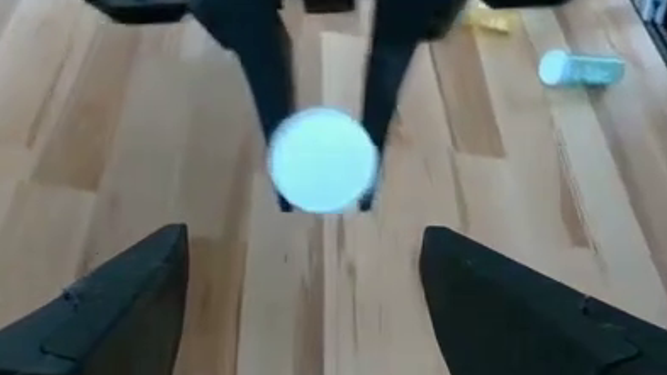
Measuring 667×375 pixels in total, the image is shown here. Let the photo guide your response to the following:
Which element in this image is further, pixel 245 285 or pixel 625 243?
pixel 625 243

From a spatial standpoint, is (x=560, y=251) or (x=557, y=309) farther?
(x=560, y=251)

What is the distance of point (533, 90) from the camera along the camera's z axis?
450 mm

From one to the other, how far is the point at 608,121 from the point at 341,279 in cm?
27.2

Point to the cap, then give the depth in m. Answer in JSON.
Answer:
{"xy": [321, 162], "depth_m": 0.153}

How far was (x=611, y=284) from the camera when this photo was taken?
36.2cm

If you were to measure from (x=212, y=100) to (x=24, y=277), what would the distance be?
0.524 feet

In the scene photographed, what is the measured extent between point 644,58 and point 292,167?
476mm

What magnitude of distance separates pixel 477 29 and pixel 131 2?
34.7cm

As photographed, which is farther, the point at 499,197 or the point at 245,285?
the point at 499,197

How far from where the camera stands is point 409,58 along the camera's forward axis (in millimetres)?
202

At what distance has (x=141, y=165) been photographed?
1.033ft

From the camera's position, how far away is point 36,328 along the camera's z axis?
0.061m

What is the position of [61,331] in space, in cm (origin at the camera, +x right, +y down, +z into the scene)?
(-3.2, 1.7, 6.1)

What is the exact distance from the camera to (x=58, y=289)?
0.263 m

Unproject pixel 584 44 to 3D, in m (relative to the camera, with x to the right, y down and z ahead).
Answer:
(0.219, -0.127, 0.507)

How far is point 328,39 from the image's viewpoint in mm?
422

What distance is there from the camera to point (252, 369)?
0.271 m
